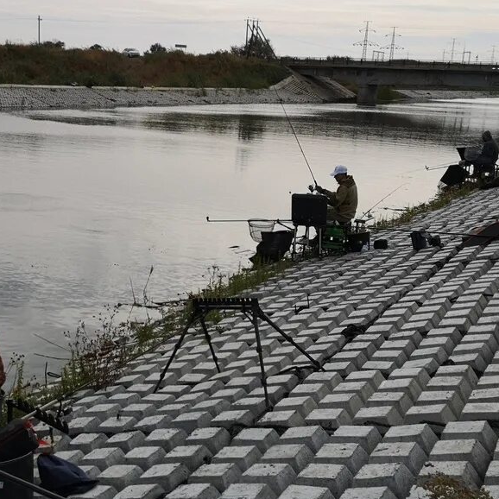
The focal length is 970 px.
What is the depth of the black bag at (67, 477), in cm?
614.1
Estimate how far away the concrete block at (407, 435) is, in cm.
604.7
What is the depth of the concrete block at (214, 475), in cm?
593.8
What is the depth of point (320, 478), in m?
5.56
